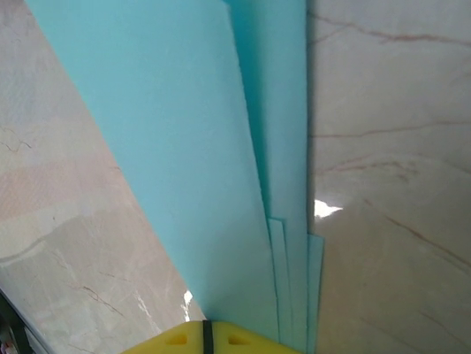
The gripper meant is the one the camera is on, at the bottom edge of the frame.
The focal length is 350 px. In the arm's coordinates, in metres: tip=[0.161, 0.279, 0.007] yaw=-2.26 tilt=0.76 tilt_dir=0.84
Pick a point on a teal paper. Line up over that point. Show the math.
Teal paper: at (150, 63)
Where the gripper would land: (217, 335)
Gap right in the image ≈ -0.017 m
Gap up in the image ≈ 0.069 m
Image right, in the arm's axes = (cos(yaw), sin(yaw)) = (cos(-2.26), sin(-2.26)) = (-0.636, -0.772)
Image up, in the arm's axes = (-sin(yaw), cos(yaw)) = (0.772, -0.636)
Move = gap right · image right + gap up · image up = -0.017 · (-0.636, -0.772) + 0.069 · (0.772, -0.636) = (0.064, -0.031) m
Target = tip + move = (0.161, 0.279) + (0.064, -0.031) = (0.225, 0.248) m
Distance to move = √(0.064² + (-0.031)²) = 0.071 m
Lined up before moving (within 0.02 m)? 0.071 ≥ 0.02, so no
